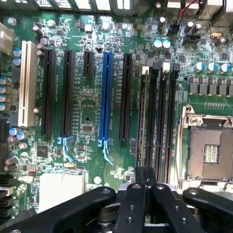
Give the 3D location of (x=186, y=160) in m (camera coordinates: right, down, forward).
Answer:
(0.075, 0.048, 0.200)

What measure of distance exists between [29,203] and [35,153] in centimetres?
5.5

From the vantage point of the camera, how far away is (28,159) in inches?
8.37

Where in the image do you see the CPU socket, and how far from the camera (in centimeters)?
[212,151], 19.8 centimeters

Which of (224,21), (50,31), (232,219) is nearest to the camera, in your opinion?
(232,219)

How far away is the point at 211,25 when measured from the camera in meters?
0.198

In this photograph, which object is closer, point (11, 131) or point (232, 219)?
point (232, 219)

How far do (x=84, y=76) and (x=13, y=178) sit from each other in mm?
135

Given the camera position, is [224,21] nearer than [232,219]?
No

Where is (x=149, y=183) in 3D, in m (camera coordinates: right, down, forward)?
(0.022, 0.044, 0.123)

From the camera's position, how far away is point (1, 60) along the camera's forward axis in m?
0.212

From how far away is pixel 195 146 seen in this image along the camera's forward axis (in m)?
0.198

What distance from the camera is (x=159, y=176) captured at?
0.200 meters

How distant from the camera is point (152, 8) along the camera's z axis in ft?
0.664

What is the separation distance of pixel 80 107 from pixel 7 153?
94 mm

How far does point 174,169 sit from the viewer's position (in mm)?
201

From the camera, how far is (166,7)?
0.628 ft

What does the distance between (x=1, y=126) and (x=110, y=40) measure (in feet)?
0.468
